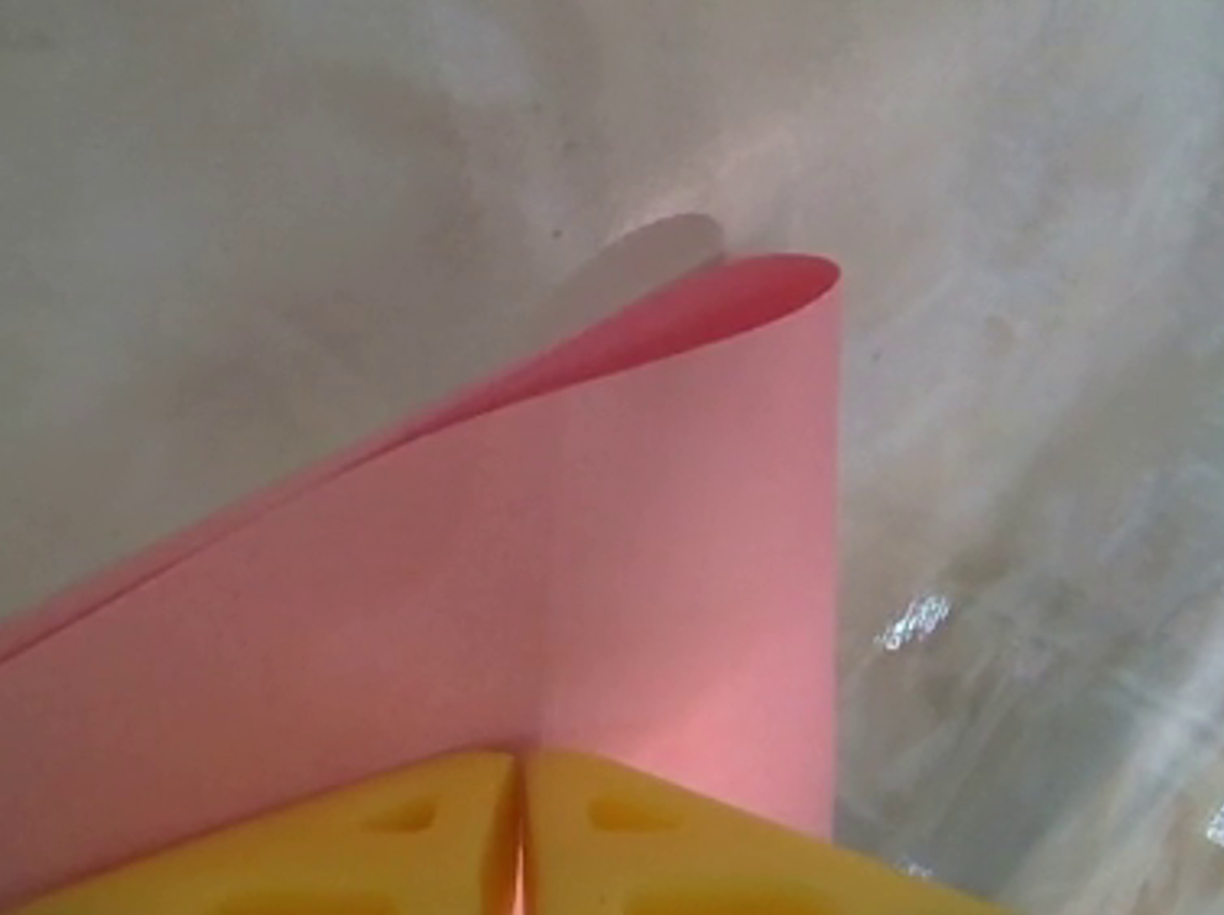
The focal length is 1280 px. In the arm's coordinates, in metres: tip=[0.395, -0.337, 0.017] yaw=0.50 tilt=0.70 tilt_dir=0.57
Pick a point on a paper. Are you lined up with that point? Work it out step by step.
Paper: pixel (618, 559)
Where the gripper would land if lowered straight down: (509, 808)
Gap right in the picture ≈ 0.008 m
Gap up in the picture ≈ 0.019 m
Picture right, in the arm's axes = (cos(yaw), sin(yaw)) = (cos(0.50), sin(0.50)) = (0.878, 0.479)
Picture up, in the arm's axes = (-sin(yaw), cos(yaw)) = (-0.479, 0.878)
Move = gap right · picture right + gap up · picture up = 0.008 · (0.878, 0.479) + 0.019 · (-0.479, 0.878) = (-0.002, 0.021) m
Goal = tip + move = (0.395, -0.337) + (-0.002, 0.021) = (0.393, -0.316) m
Distance to move = √((-0.002)² + 0.021²) = 0.021 m
Lined up (within 0.02 m)? 0.021 ≥ 0.02, so no
